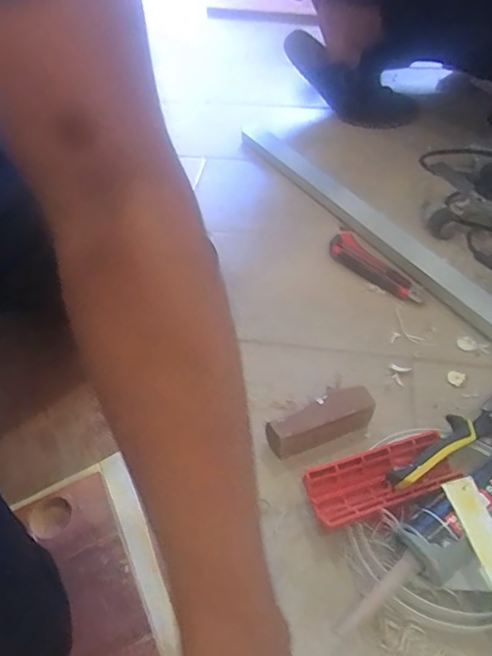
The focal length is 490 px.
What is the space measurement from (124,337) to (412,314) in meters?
0.454

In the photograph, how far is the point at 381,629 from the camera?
1.279ft

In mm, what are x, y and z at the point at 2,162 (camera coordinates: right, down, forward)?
(-218, -148, 436)

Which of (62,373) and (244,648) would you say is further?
(62,373)

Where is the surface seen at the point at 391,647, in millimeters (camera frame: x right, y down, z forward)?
(115, 252, 384)

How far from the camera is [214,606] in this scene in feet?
0.706

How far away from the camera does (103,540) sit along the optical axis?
1.343 ft

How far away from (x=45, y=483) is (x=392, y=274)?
0.472 metres

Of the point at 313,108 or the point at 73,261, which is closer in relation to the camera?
the point at 73,261

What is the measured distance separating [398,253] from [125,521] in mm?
462

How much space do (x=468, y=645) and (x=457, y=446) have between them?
157 millimetres

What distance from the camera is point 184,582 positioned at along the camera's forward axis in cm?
22.3

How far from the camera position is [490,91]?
83.4 cm

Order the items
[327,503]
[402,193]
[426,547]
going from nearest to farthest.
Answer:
[426,547] < [327,503] < [402,193]

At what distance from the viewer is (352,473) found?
446 mm

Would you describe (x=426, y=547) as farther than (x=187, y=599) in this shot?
Yes

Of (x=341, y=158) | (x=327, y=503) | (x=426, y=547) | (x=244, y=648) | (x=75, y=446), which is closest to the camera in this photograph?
(x=244, y=648)

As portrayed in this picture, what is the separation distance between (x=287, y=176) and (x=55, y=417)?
0.529 metres

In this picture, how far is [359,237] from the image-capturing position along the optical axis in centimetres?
68.3

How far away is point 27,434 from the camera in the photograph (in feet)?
1.650

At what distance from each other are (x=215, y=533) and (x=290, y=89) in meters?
0.998

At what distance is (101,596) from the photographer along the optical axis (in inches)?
15.11

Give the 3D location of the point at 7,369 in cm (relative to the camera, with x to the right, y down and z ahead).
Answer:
(-27.7, 4.8, 56.4)
